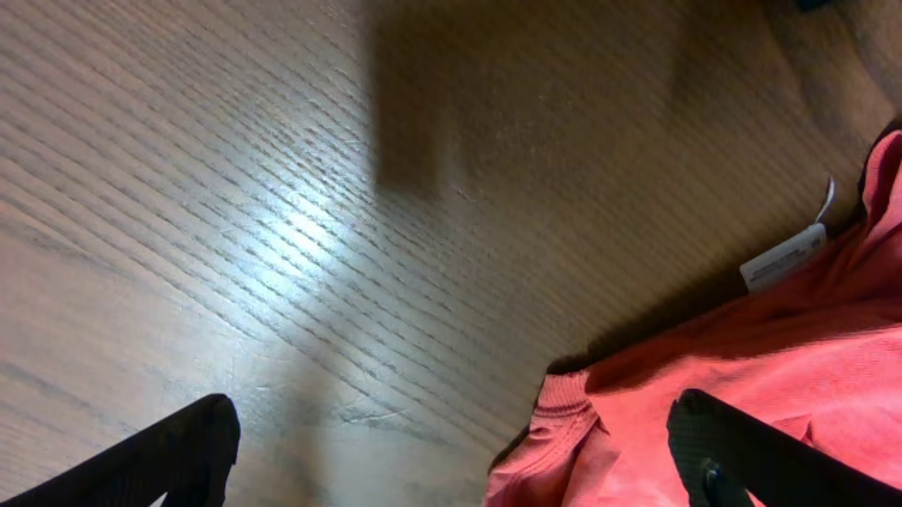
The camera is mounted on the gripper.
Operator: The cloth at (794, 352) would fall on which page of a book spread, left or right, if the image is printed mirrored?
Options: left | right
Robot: left
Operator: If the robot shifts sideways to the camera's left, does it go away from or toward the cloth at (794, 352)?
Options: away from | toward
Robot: away from
